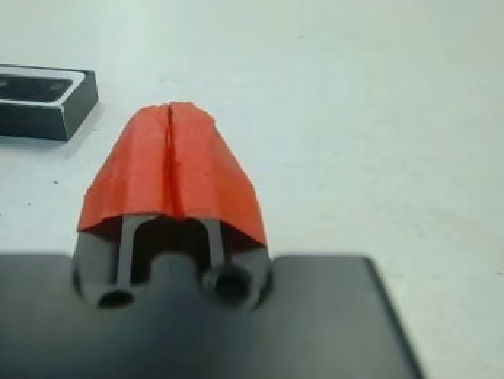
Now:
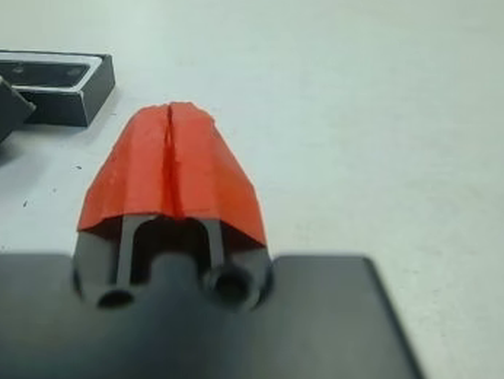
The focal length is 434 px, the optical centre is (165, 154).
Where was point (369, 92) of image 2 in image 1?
[346, 114]
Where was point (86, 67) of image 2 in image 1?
[69, 83]
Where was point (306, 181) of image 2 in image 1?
[278, 201]
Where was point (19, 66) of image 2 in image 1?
[3, 79]
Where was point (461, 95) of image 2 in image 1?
[435, 119]
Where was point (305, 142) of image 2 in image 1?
[280, 162]
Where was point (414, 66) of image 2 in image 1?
[391, 90]
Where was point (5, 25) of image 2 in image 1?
out of view
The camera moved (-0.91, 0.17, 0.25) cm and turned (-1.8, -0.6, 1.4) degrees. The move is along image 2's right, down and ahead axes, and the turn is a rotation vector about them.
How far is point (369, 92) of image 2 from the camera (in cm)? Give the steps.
In image 1: (346, 114)
Lens distortion: small
Without the rotation = (346, 114) rotated by (1.8, 0.6, -1.4) degrees = (351, 95)
Disparity in x = 351 − 369 = -18 px
Pixels from centre = 351 − 165 = 186 px
Depth = (focal length × move right − pixels from centre × move ahead) ÷ disparity = (434 × (-0.91) − 186 × 0.25) ÷ (-18) = (-394.94 − 46.5) ÷ (-18) = -441.44 ÷ (-18) = 24.5 cm
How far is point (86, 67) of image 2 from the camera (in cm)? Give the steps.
In image 1: (69, 83)
Lens distortion: small
Without the rotation = (69, 83) rotated by (1.8, 0.6, -1.4) degrees = (71, 71)
Disparity in x = 71 − 86 = -15 px
Pixels from centre = 71 − 165 = -94 px
Depth = (focal length × move right − pixels from centre × move ahead) ÷ disparity = (434 × (-0.91) − (-94) × 0.25) ÷ (-15) = (-394.94 − (-23.5)) ÷ (-15) = -371.44 ÷ (-15) = 24.8 cm
